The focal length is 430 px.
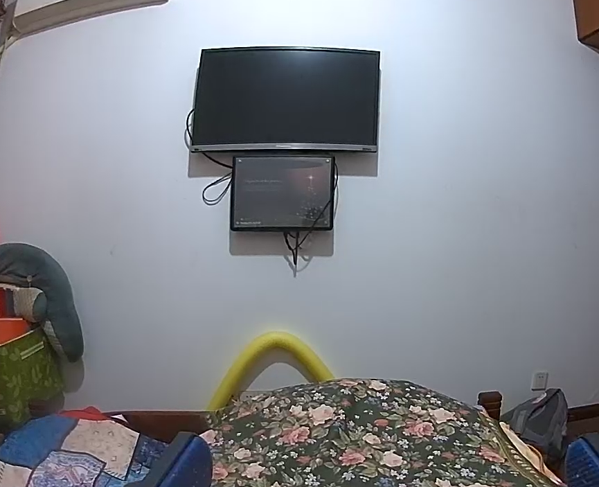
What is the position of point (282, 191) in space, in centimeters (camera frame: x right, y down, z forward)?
(-6.9, -19.8, 162.3)

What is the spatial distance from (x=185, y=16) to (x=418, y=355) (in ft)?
6.03

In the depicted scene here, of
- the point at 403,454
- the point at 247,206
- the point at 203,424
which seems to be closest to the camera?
the point at 403,454

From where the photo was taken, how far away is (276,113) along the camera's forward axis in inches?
64.09

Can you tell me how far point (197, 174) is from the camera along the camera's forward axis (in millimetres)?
1694

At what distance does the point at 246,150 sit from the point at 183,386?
994mm

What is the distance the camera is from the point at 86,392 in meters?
1.69

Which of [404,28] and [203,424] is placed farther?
[404,28]

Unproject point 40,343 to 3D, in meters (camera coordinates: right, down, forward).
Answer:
(-1.102, 0.350, 1.505)

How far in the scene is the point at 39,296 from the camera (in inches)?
58.96

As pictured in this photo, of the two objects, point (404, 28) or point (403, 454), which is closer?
point (403, 454)

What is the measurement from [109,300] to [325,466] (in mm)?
1359

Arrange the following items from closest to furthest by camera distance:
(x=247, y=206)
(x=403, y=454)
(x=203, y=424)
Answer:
1. (x=403, y=454)
2. (x=203, y=424)
3. (x=247, y=206)

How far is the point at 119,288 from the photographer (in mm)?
1684

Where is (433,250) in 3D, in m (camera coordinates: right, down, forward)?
(0.556, 0.022, 1.715)

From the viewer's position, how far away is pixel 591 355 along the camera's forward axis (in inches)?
69.26

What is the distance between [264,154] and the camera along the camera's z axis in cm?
164.0

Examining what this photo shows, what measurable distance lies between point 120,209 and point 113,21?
0.91 meters

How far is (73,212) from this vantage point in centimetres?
167.7

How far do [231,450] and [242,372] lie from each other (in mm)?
938

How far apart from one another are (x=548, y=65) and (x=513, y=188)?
697mm

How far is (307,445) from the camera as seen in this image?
69.9 cm
